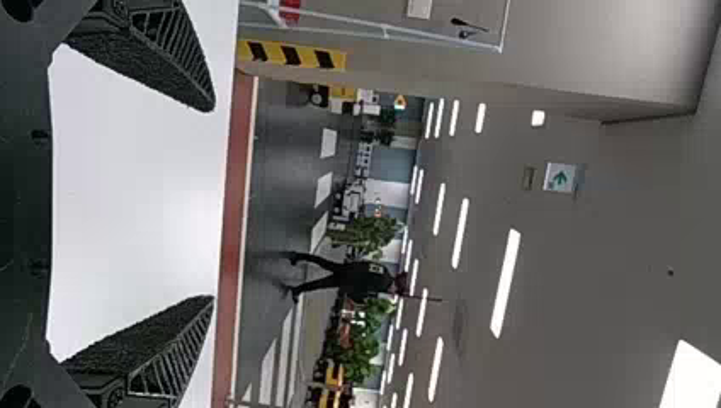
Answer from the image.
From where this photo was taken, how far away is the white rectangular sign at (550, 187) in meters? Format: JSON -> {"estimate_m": 2.97}
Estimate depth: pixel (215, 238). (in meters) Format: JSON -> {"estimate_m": 0.61}
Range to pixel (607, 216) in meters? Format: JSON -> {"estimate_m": 2.55}
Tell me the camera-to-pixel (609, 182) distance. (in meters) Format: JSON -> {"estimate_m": 2.59}
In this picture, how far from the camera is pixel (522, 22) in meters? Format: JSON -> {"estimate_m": 1.93}
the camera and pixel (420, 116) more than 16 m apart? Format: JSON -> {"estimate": false}
